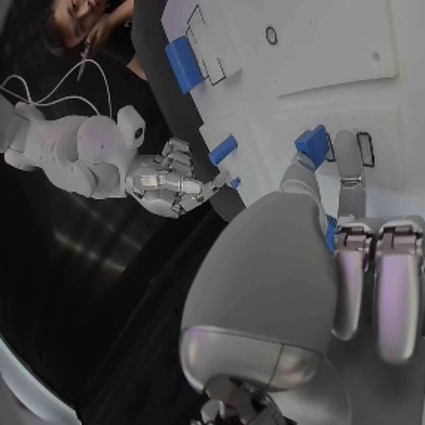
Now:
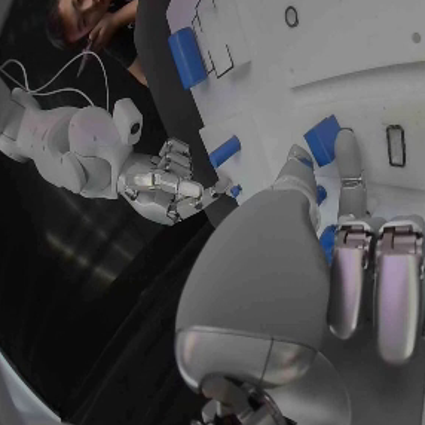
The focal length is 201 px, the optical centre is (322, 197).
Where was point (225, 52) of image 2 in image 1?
[217, 65]
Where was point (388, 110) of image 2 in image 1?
[356, 119]
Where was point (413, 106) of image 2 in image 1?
[377, 116]
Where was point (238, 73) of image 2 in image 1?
[231, 80]
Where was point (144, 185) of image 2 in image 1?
[150, 185]
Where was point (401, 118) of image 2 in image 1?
[368, 126]
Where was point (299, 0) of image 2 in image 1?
[276, 21]
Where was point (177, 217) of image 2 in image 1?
[181, 210]
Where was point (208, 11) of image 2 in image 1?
[199, 25]
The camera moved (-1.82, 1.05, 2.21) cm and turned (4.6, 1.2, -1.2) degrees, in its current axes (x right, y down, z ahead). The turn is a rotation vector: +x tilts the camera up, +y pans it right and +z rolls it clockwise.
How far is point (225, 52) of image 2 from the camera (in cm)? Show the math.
Match in image 1: (217, 65)
Lens distortion: too large to triangulate
Estimated depth ≈ 15.0 cm
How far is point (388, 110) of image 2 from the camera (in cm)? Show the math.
Match in image 1: (356, 119)
Lens distortion: too large to triangulate
Estimated depth ≈ 11.2 cm
